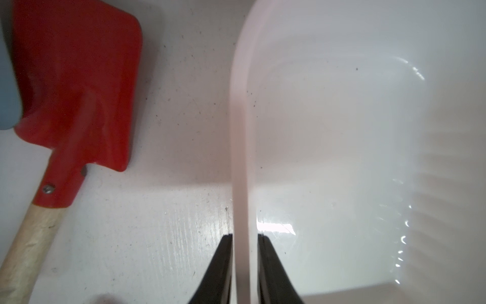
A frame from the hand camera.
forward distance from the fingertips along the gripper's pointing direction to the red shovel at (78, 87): 49 mm
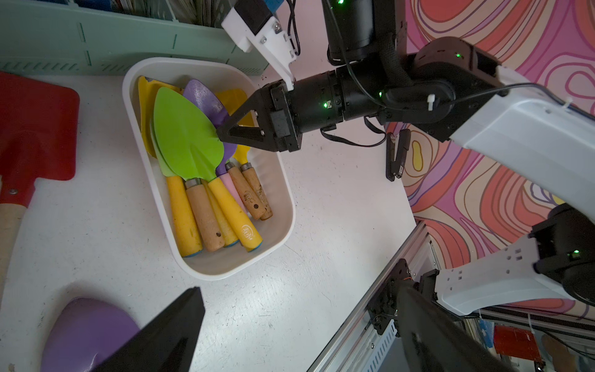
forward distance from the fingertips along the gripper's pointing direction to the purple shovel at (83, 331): 55 mm
